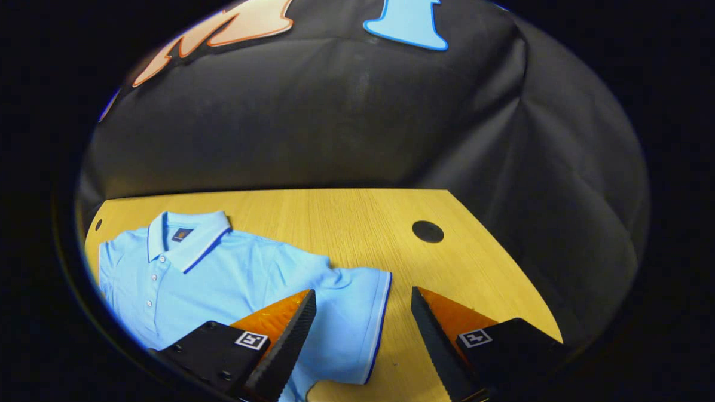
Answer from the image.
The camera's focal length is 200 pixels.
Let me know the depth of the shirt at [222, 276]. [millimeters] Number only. 157
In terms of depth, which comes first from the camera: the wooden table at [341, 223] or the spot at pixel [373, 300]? spot at pixel [373, 300]
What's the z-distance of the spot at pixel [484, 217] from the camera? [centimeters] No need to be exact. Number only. 58
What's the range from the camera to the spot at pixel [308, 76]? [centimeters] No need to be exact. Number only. 23
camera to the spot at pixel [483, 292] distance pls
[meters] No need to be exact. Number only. 0.18
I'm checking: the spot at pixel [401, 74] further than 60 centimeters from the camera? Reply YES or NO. NO
